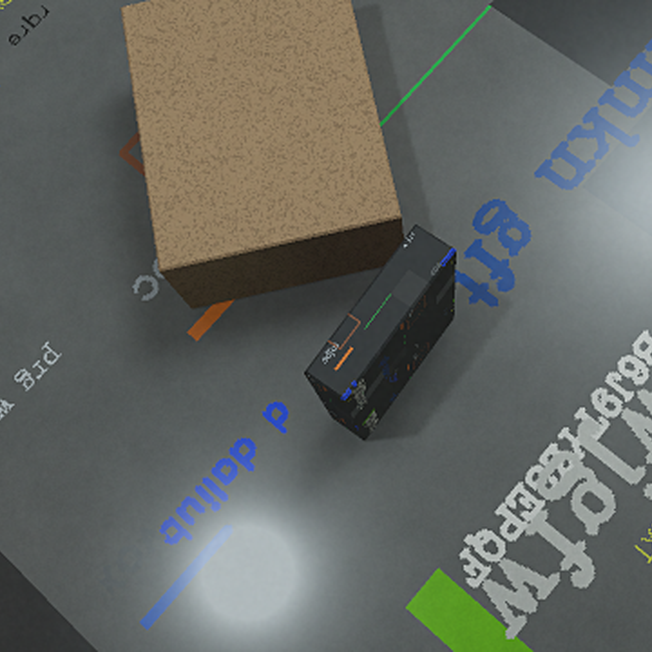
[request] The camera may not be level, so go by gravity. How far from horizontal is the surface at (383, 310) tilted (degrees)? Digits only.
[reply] 0
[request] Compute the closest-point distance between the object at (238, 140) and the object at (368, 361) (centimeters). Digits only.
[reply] 1.5
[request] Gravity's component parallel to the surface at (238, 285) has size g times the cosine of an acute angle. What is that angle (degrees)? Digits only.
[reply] 0
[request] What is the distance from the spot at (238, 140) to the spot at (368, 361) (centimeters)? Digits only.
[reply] 10.2
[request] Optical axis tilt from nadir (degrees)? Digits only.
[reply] 18
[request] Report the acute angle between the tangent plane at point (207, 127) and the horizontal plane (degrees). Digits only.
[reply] 0
